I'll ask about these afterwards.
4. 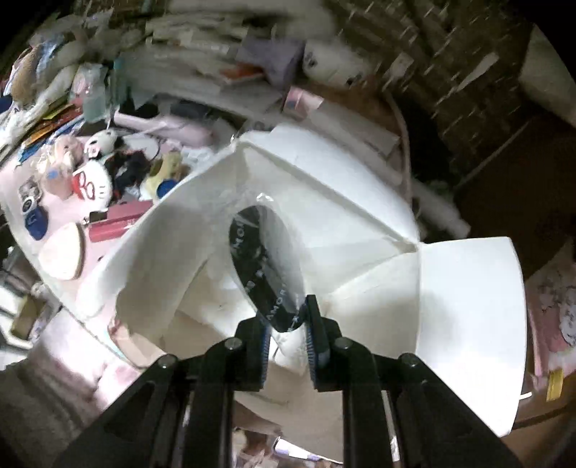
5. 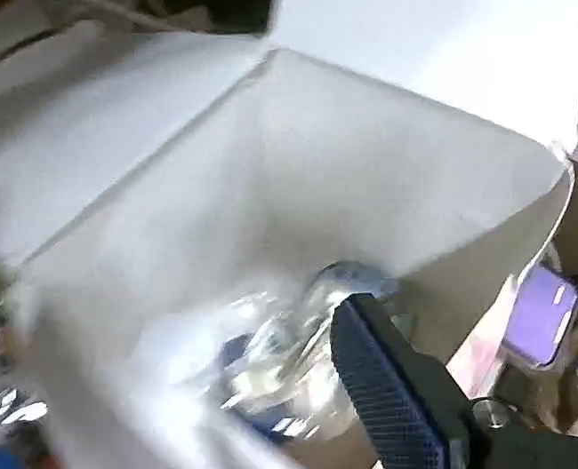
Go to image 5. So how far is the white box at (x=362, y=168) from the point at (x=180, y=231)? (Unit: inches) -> 4 inches
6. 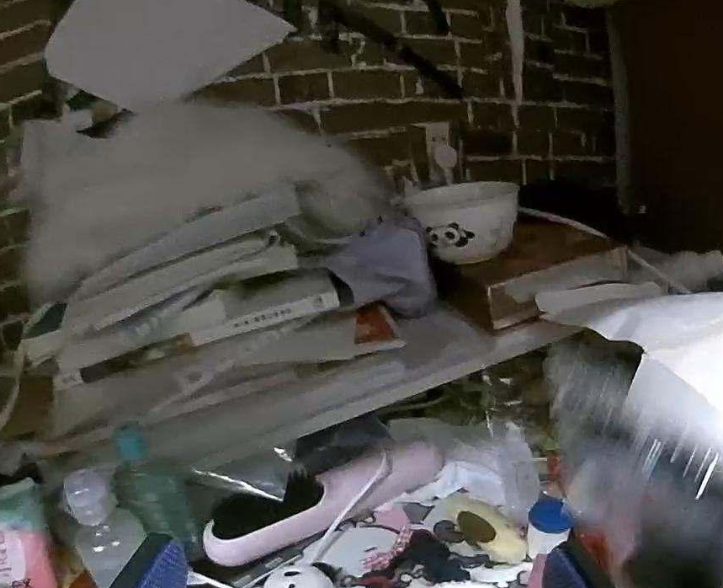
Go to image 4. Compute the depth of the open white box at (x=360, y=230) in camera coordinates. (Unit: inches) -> 6 inches
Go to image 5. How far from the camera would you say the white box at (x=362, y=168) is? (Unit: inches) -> 11 inches
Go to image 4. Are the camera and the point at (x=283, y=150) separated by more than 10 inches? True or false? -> false
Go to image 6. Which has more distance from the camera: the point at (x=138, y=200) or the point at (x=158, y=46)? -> the point at (x=158, y=46)
